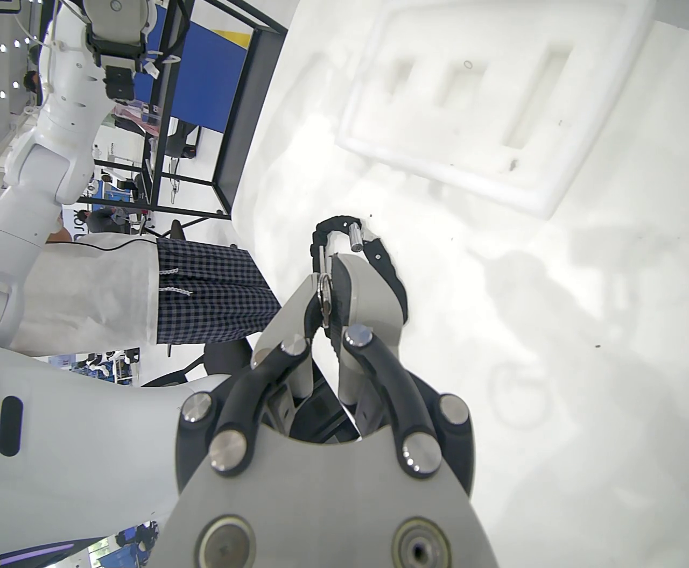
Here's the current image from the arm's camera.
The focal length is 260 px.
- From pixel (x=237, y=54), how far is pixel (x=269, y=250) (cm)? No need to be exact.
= 172
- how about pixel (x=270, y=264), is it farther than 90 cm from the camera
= No
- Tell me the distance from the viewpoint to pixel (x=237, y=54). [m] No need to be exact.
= 1.58
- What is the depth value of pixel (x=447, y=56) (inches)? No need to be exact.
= 11
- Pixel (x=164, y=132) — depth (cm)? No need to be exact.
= 88
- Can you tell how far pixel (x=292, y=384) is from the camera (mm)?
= 78
